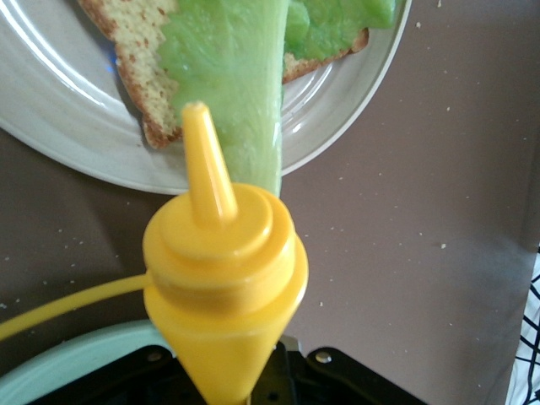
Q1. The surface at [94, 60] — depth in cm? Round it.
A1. 13 cm

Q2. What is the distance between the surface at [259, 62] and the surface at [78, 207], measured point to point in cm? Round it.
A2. 11 cm

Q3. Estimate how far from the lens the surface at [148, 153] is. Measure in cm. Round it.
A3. 15 cm

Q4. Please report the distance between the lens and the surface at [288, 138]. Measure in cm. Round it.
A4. 17 cm

